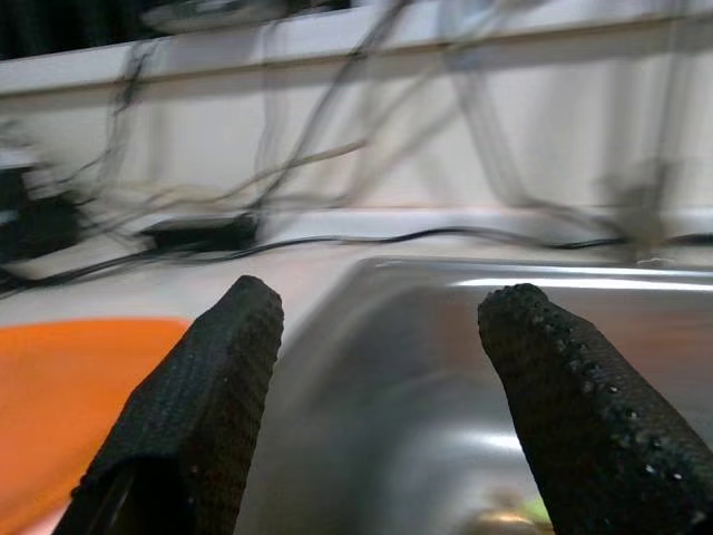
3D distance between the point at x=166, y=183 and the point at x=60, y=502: 18.7 inches.
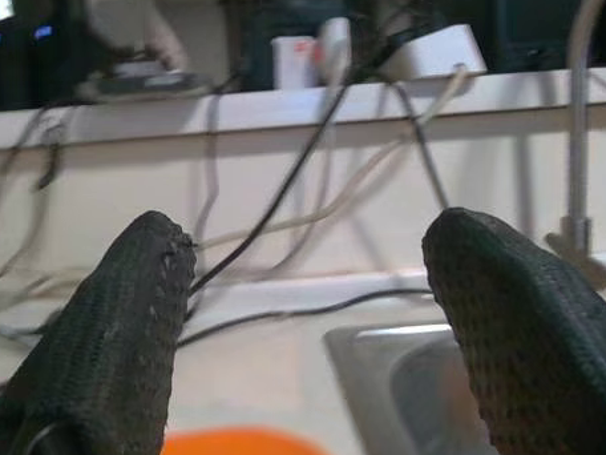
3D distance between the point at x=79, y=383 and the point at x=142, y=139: 20.7 inches.
